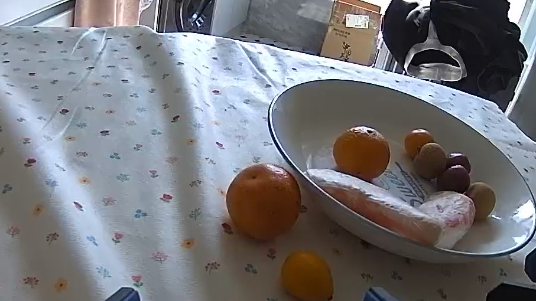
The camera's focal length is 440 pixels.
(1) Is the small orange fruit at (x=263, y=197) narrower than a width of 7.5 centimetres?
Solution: Yes.
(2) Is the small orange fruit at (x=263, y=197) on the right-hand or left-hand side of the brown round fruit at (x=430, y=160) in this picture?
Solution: Left.
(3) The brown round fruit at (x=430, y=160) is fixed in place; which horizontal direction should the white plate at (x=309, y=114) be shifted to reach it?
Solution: Right.
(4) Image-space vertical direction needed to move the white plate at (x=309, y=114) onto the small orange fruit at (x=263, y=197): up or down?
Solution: Down.
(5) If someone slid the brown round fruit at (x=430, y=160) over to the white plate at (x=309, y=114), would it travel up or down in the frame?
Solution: Up.
